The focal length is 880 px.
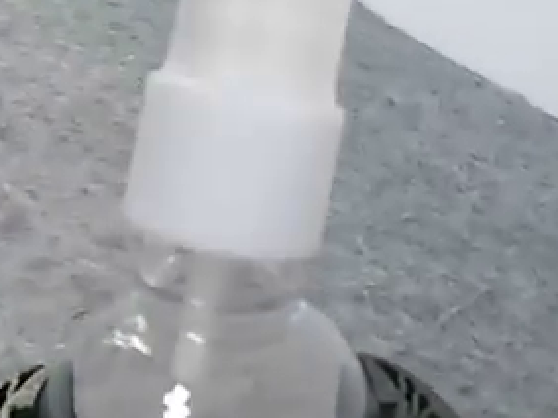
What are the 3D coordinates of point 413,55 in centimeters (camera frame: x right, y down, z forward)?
(7.1, -8.2, 47.4)

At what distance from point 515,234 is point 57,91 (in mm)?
201

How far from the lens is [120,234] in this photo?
1.034 ft

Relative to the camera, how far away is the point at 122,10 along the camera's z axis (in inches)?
17.16

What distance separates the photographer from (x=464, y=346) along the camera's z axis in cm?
31.4

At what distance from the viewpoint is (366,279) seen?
32.8 cm

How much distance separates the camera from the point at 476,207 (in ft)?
1.25

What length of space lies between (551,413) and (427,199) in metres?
0.11

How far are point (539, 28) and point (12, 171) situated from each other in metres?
0.28

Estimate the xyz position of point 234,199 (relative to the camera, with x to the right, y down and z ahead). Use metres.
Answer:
(-0.004, -0.001, 0.087)

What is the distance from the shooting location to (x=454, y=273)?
1.129 ft

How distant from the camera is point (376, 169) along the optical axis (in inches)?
15.17

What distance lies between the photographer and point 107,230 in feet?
1.03

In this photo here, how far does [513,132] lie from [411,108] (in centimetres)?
5.2

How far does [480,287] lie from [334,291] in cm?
6.1

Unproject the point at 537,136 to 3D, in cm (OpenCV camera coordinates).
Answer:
(12.7, -3.6, 44.1)

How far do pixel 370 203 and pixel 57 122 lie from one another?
132 mm

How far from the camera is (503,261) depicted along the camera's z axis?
14.07 inches
